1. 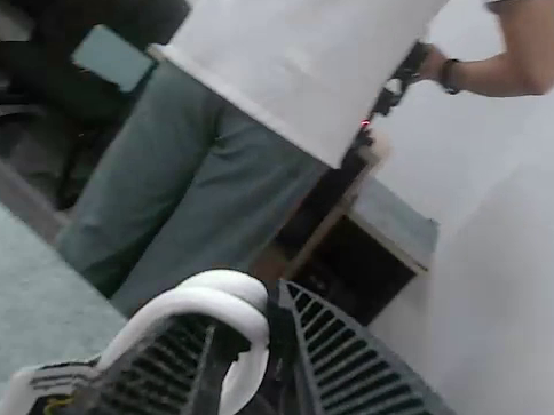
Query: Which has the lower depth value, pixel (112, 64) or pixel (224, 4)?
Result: pixel (224, 4)
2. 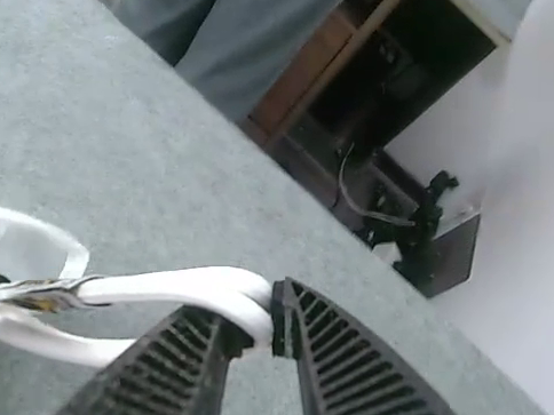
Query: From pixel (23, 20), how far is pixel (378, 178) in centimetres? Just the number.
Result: 151.4
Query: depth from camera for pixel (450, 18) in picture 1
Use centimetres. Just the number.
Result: 187.2
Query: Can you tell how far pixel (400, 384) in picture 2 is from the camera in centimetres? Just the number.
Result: 9.2
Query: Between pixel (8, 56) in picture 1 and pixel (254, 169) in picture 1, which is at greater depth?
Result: pixel (8, 56) in picture 1
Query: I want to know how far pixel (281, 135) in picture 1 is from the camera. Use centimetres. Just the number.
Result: 81.7
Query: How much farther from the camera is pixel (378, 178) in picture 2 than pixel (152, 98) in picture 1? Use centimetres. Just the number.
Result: 101.3
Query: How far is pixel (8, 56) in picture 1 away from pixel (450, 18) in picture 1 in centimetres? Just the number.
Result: 152.4
